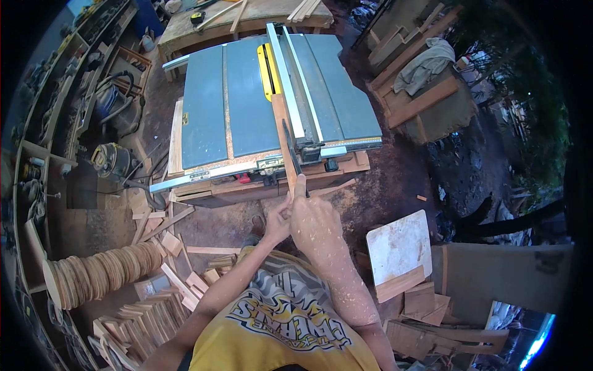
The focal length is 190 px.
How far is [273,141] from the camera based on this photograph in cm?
54.4

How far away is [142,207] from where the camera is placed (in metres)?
1.231

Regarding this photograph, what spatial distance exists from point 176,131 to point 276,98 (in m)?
0.537

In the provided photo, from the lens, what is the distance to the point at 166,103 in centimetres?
138.7

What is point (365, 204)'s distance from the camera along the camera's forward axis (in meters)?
1.432

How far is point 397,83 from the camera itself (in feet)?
4.271

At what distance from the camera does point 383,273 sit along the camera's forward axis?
0.985 m

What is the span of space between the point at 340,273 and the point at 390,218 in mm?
1424

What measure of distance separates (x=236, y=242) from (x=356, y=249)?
93.6 cm

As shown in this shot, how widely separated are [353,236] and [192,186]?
1185mm

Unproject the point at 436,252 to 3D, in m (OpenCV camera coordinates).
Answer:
(1.343, 0.528, 1.288)

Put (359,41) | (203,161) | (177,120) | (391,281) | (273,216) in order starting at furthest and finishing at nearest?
1. (359,41)
2. (391,281)
3. (177,120)
4. (203,161)
5. (273,216)

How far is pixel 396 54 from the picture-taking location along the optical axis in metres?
1.135

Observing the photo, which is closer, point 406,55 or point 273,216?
point 273,216

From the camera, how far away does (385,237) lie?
1.008 meters

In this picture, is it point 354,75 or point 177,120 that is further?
point 354,75

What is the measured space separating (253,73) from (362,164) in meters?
0.652

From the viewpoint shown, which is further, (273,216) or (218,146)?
(218,146)

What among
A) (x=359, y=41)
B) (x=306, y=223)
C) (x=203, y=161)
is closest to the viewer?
(x=306, y=223)

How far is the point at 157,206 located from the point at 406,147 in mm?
2204

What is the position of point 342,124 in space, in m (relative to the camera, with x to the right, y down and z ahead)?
(0.175, -0.228, 0.576)

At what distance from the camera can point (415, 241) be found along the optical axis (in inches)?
40.01

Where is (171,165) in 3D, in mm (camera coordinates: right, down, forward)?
(-537, -135, 743)
